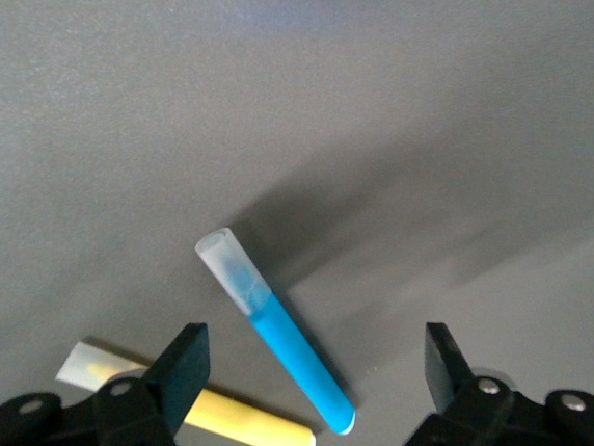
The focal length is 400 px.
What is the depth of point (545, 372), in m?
0.226
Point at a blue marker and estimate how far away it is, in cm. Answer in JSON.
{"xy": [220, 251], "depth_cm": 15.8}
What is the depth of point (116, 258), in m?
0.159
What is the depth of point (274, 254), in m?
0.168
